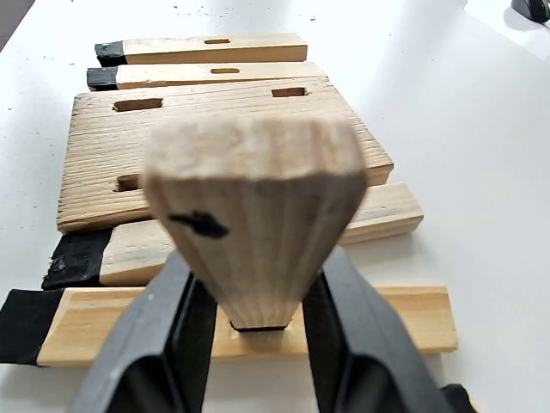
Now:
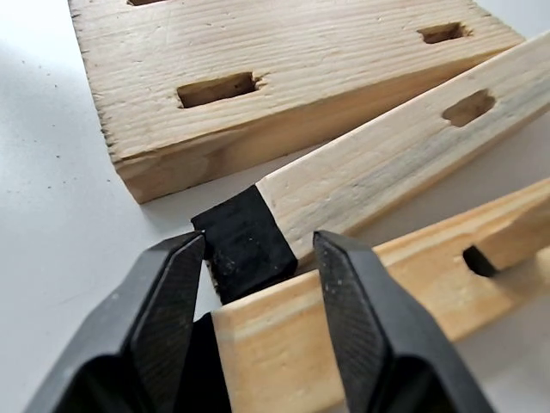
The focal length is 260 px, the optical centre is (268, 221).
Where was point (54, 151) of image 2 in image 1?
[34, 203]
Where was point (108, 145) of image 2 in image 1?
[58, 211]
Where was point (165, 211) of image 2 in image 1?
hidden
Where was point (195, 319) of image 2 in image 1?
hidden
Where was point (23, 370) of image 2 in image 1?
out of view
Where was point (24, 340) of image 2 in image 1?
out of view
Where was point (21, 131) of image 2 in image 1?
[18, 184]
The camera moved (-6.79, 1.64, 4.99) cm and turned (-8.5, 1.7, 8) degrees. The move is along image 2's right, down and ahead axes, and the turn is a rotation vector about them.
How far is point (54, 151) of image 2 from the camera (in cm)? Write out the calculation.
In image 1: (34, 203)
Lens distortion: small
With the camera's turn undone = (34, 203) rotated by (8.5, -1.7, -8) degrees = (14, 198)
Shift in y = 198 − 151 = 47 px
Pixels from centre = 198 − 221 = -23 px
Depth = (focal length × move down − pixels from centre × move ahead) / shift = (260 × 1.64 − (-23) × 4.99) / 47 = (426.4 − (-114.77)) / 47 = 541.17 / 47 = 11.5 cm
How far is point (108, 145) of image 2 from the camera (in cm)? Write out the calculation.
In image 1: (58, 211)
Lens distortion: small
With the camera's turn undone = (58, 211) rotated by (8.5, -1.7, -8) degrees = (41, 202)
Shift in x = 41 − 108 = -67 px
Pixels from centre = 41 − 268 = -227 px
Depth = (focal length × move right − pixels from centre × move ahead) / shift = (260 × (-6.79) − (-227) × 4.99) / (-67) = (-1765.4 − (-1132.73)) / (-67) = -632.67 / (-67) = 9.4 cm
